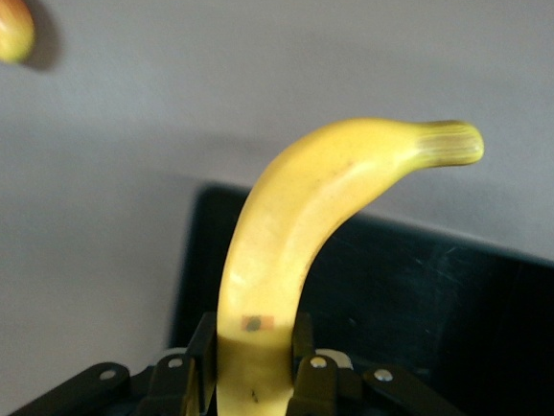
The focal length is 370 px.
| depth of the spot at [88, 28] | 33.3 centimetres |
| farther of the spot at [63, 85] and the banana at [295, 232] | the spot at [63, 85] |
| the box wall at [449, 309] depth (from camera) | 36.8 centimetres |
